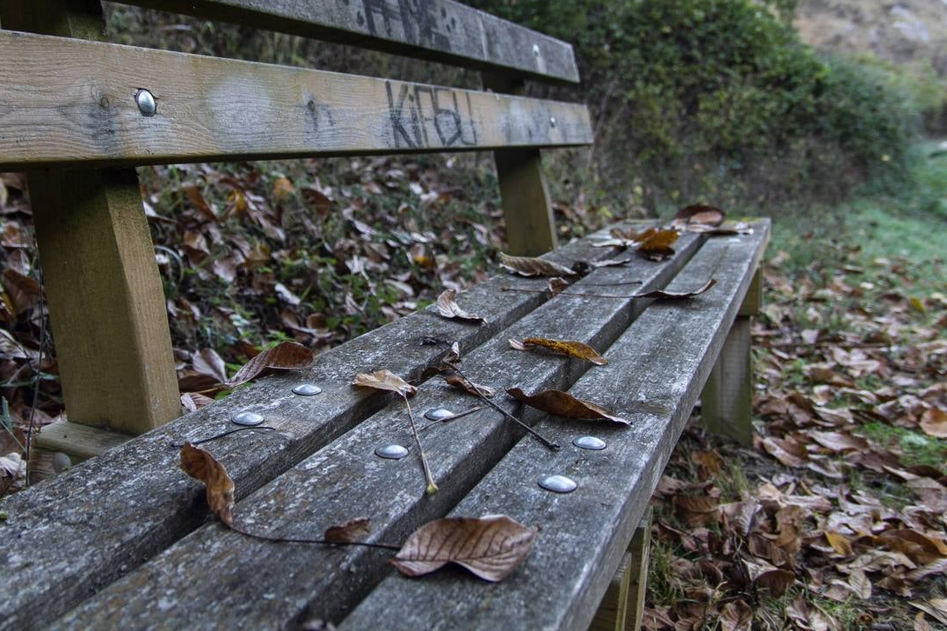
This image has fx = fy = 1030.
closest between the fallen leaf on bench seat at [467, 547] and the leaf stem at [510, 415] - The fallen leaf on bench seat.
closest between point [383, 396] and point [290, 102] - Point [383, 396].
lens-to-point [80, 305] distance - 0.862 m.
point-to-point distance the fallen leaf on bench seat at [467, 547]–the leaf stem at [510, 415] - 0.204 m.
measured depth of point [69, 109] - 0.760 m.
